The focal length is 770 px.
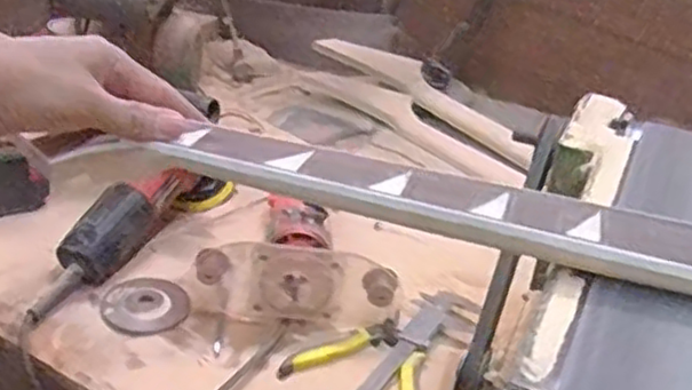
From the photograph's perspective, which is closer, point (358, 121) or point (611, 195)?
point (611, 195)

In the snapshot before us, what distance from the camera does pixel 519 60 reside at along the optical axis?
3.965 ft

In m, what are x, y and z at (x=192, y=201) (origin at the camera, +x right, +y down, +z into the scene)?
(-0.187, 0.009, 0.917)

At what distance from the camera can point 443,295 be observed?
0.795 m

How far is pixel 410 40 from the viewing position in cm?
135.0

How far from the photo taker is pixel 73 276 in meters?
0.753

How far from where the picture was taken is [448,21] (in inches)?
49.43

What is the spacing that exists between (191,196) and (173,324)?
0.709 ft

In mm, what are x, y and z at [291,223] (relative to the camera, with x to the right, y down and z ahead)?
(-56, 29, 767)

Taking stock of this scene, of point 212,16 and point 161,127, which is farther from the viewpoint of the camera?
point 212,16

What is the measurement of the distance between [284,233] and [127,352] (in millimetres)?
191

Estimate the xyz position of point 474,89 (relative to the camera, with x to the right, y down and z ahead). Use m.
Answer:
(0.200, -0.167, 1.248)

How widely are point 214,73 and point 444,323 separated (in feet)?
2.359

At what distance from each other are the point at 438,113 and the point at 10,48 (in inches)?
36.75

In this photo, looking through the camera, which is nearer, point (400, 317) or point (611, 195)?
point (611, 195)

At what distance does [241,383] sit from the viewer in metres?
0.685

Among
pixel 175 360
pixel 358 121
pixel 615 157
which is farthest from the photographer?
pixel 358 121

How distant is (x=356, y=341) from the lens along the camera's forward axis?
74.4 cm

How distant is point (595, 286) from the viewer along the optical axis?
40.4 centimetres

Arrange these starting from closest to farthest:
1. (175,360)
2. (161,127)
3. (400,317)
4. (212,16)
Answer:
(161,127) < (175,360) < (400,317) < (212,16)

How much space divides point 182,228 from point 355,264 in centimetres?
22.7

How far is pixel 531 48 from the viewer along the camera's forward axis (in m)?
1.196
